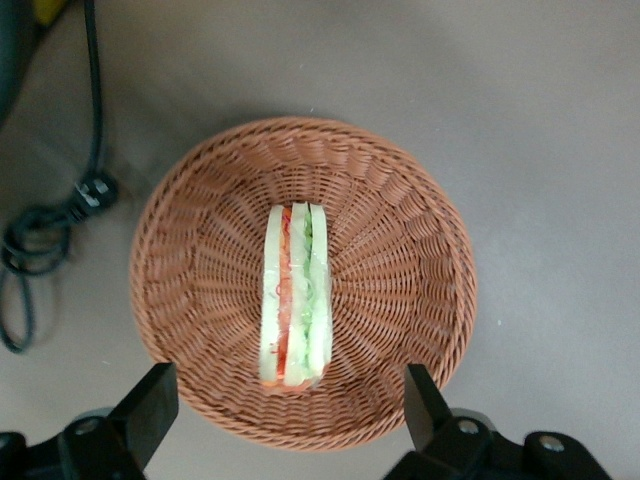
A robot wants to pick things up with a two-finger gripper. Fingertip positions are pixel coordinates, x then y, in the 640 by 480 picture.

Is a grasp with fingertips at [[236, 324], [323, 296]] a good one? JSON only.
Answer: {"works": false, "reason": "slips"}

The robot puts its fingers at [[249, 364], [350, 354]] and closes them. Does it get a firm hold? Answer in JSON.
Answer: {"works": true}

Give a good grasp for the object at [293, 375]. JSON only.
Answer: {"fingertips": [[254, 334], [336, 325]]}

